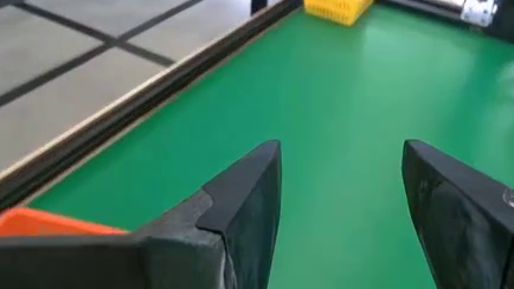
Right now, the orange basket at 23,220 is 25.7 centimetres from the gripper tips.
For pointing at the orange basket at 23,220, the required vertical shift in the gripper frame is down.
